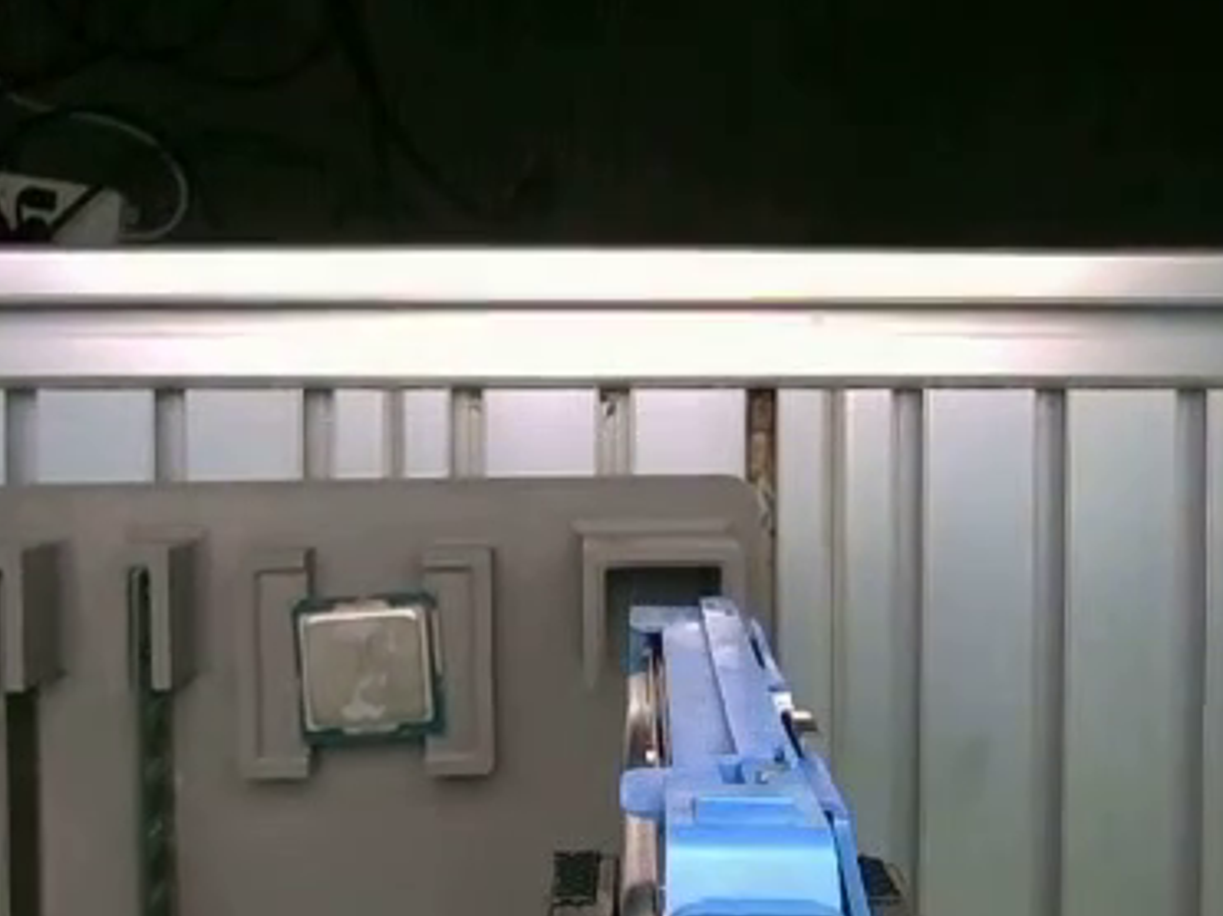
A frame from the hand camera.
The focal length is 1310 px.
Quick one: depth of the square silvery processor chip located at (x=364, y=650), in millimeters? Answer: 332
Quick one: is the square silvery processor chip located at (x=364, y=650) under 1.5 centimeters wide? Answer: no
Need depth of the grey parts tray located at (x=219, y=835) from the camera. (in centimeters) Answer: 34.3
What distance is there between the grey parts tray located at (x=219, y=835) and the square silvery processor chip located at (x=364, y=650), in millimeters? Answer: 67
